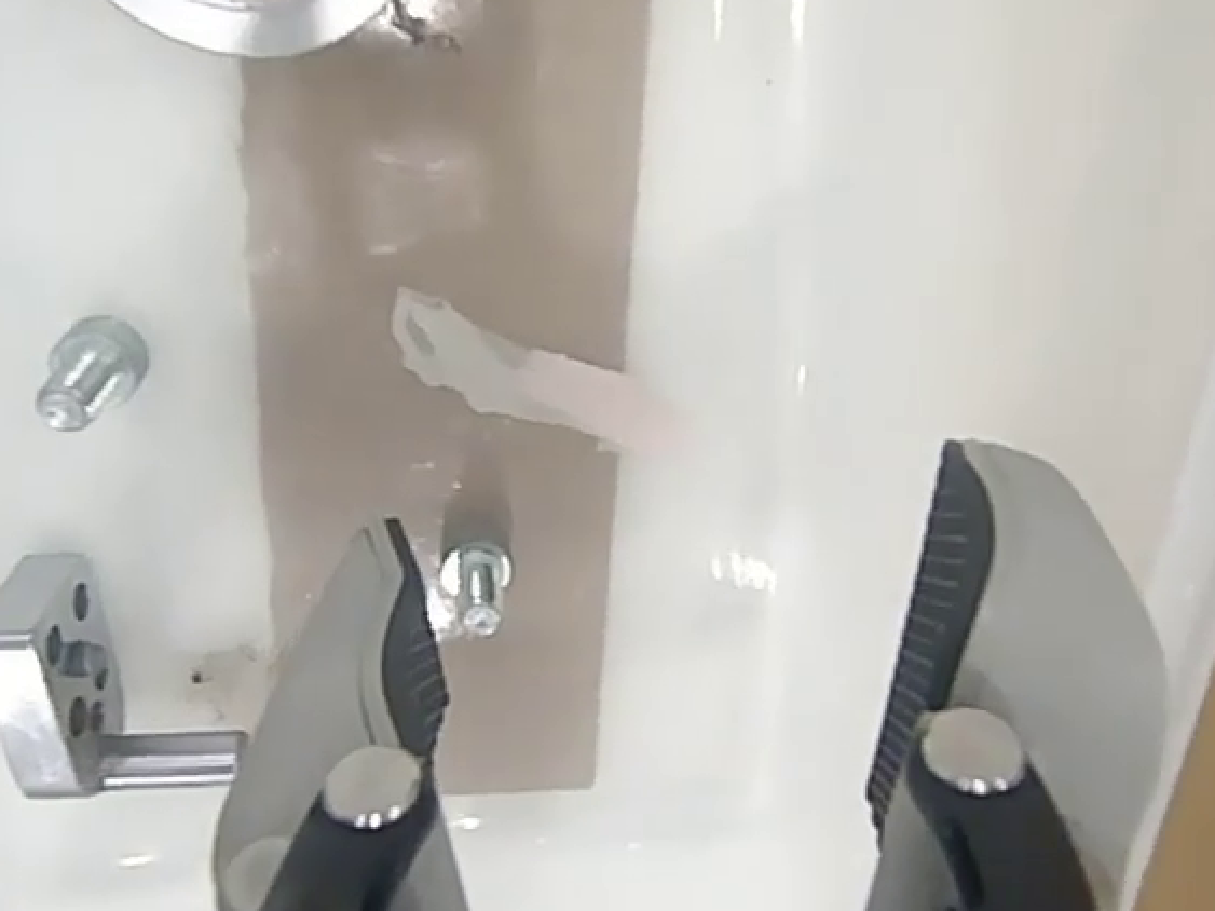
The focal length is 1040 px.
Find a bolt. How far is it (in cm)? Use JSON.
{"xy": [96, 361], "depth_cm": 15.2}
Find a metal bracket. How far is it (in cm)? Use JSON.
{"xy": [37, 655], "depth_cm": 15.4}
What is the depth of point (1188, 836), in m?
0.226
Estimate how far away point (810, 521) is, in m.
0.200
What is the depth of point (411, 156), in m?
0.153
